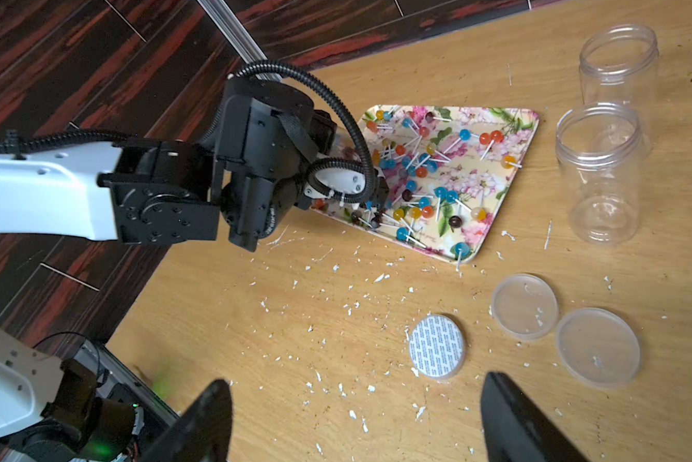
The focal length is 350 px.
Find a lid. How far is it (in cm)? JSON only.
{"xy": [597, 340], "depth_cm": 27.4}
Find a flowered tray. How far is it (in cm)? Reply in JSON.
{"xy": [445, 164], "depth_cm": 46.3}
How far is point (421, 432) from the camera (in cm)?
30.6
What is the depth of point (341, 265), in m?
0.46
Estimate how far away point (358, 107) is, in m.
0.67
